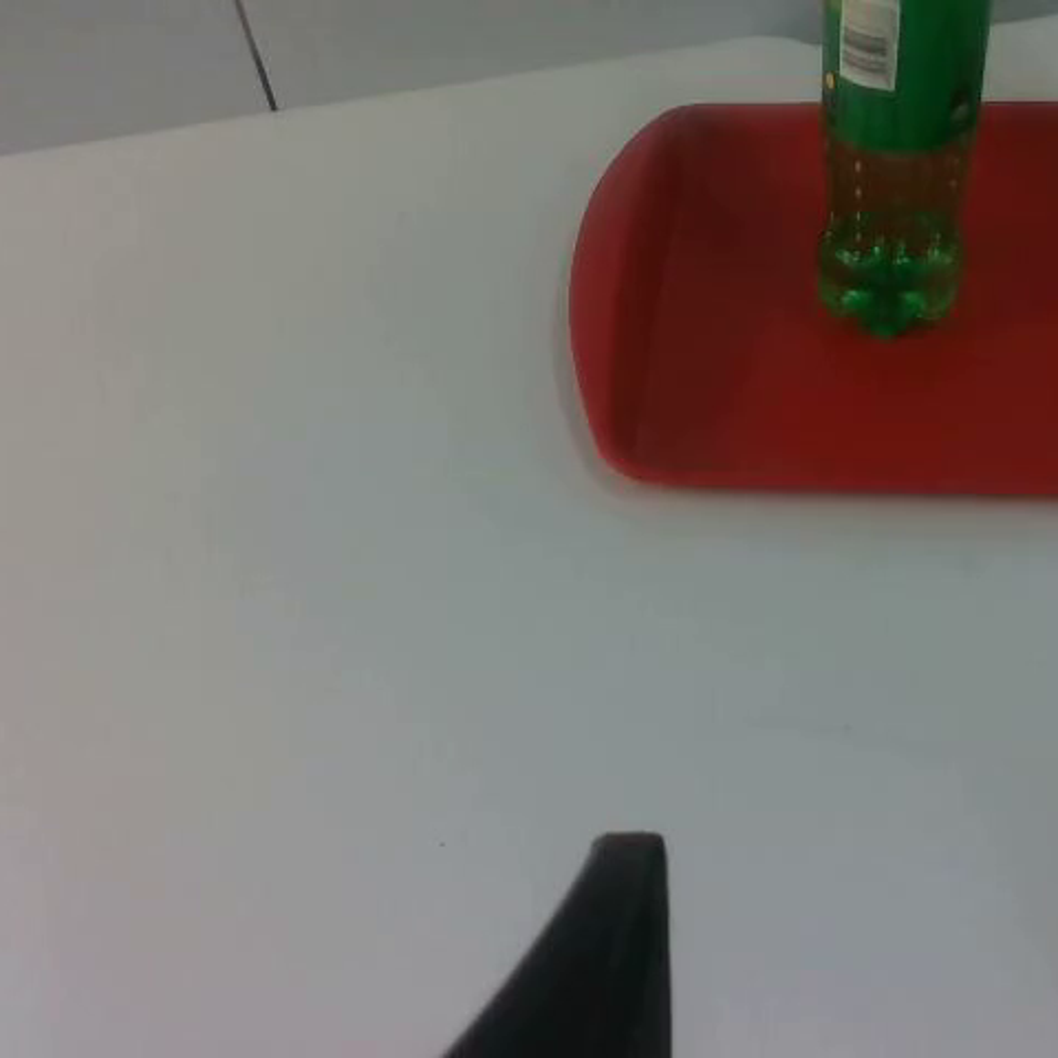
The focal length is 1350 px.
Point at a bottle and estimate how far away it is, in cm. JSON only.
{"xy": [902, 67], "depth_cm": 47.9}
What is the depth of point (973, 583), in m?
0.49
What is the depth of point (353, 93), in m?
0.72
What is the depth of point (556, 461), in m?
0.54
